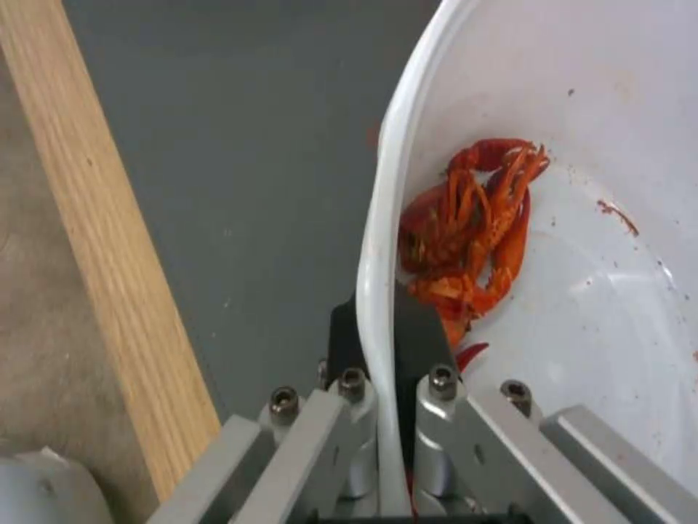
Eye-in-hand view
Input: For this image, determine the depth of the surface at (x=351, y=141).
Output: 20.0 cm.
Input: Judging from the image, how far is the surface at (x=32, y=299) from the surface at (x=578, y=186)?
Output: 112.1 cm.
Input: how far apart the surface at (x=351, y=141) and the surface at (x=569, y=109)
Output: 11.2 cm.
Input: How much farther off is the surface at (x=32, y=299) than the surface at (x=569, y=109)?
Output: 67.6 cm.
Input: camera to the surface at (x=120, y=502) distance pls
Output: 79.5 cm.
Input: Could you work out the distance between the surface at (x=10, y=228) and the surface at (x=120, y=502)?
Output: 58.4 cm.
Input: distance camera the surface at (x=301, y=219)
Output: 18.4 cm.
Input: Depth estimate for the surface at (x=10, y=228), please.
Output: 87.7 cm.
